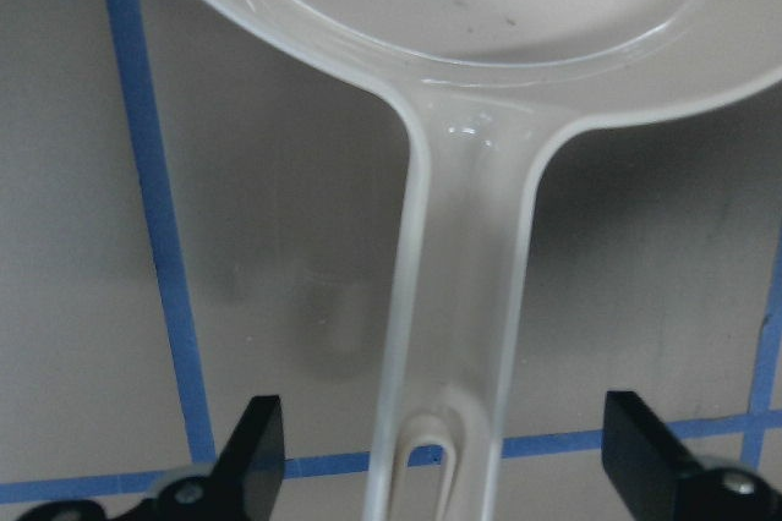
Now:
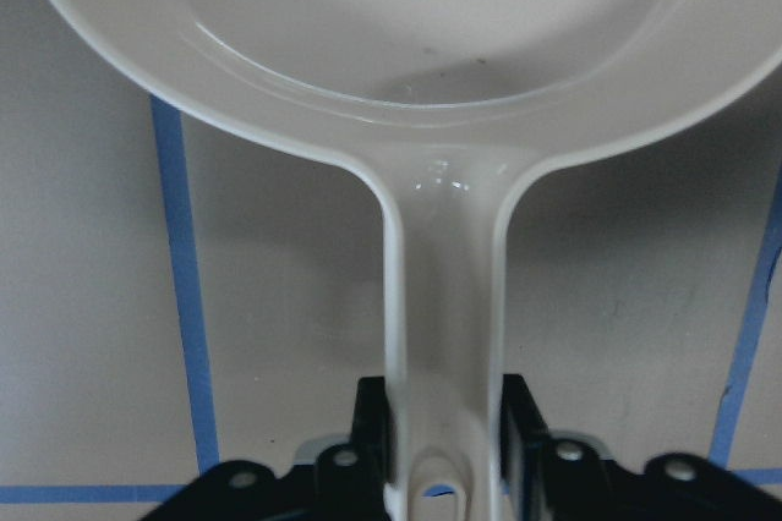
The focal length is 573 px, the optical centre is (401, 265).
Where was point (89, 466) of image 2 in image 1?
[64, 455]
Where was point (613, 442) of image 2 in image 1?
[647, 386]
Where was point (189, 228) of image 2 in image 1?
[161, 164]
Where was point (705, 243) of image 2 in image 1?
[736, 153]
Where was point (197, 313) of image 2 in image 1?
[177, 266]
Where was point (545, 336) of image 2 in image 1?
[567, 270]
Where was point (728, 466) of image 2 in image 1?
[772, 406]
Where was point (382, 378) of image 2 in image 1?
on the gripper
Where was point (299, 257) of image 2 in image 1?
[288, 192]
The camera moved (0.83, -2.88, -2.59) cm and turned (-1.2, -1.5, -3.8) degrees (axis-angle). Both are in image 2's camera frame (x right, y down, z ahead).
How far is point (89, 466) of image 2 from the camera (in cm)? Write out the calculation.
Same point in image 1: (64, 455)
Lens distortion: small
Corrected for the turn = (64, 455) rotated by (1.2, 1.5, 3.8) degrees = (75, 417)
Parallax in y = 417 - 466 = -49 px
Pixels from centre = 417 - 265 = 152 px
Depth = (focal length · move down - pixels from centre · move ahead) / parallax = (573 · (-2.88) - 152 · (-2.59)) / (-49) = (-1650.24 - (-393.68)) / (-49) = -1256.56 / (-49) = 25.6 cm
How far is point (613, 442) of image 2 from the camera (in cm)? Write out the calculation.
Same point in image 1: (647, 386)
Lens distortion: small
Corrected for the turn = (647, 386) rotated by (1.2, 1.5, 3.8) degrees = (656, 391)
Parallax in y = 391 - 442 = -51 px
Pixels from centre = 391 - 265 = 126 px
Depth = (focal length · move down - pixels from centre · move ahead) / parallax = (573 · (-2.88) - 126 · (-2.59)) / (-51) = (-1650.24 - (-326.34)) / (-51) = -1323.9 / (-51) = 26.0 cm
